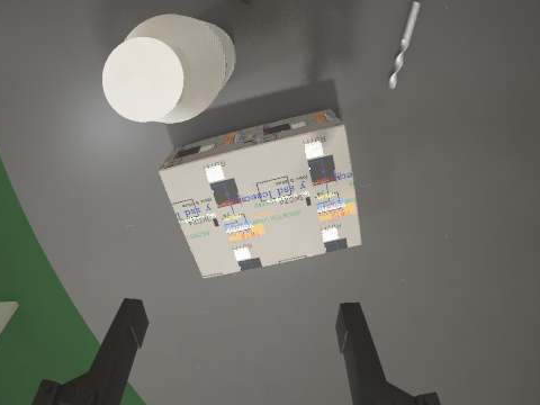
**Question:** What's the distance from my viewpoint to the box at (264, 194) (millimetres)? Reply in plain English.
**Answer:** The depth of the box at (264, 194) is 213 millimeters.

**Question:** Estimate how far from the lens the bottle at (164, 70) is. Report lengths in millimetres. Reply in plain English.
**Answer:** Measured from the camera, the bottle at (164, 70) is 105 millimeters away.

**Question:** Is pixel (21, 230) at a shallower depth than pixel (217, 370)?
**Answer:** no

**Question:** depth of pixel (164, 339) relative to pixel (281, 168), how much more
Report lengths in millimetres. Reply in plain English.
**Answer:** Relative to the camera, pixel (164, 339) is deeper than pixel (281, 168) by 133 millimeters.

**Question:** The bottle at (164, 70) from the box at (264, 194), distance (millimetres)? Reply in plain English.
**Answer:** distance from the bottle at (164, 70) to the box at (264, 194) is roughly 119 millimeters

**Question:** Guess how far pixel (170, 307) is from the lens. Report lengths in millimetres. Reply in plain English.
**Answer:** Pixel (170, 307) sits 316 millimeters from the camera.

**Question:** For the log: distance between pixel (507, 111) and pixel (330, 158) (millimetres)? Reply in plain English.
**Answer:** The real-world distance between pixel (507, 111) and pixel (330, 158) is approximately 174 millimeters.

